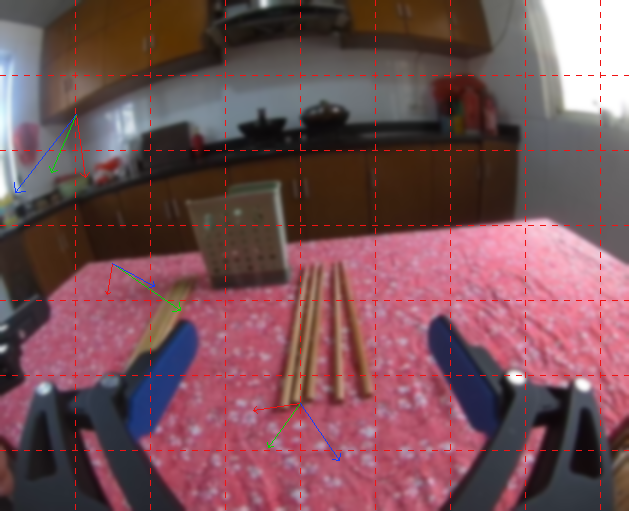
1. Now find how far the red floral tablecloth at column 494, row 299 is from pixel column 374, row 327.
17 centimeters.
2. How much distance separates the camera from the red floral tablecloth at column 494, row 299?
31 centimeters.
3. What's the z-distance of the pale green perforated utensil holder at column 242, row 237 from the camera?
38 centimeters.
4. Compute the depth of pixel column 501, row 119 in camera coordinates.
153 centimeters.
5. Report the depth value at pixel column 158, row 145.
172 centimeters.
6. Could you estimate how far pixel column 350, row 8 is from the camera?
120 centimeters.
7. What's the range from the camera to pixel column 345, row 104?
180 centimeters.
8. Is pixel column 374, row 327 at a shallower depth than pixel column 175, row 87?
Yes.
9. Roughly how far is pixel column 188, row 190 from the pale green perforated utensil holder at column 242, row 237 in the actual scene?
125 centimeters.
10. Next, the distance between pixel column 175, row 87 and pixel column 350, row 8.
137 centimeters.
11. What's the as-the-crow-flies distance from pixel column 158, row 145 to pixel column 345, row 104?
143 centimeters.
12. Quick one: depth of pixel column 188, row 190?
142 centimeters.
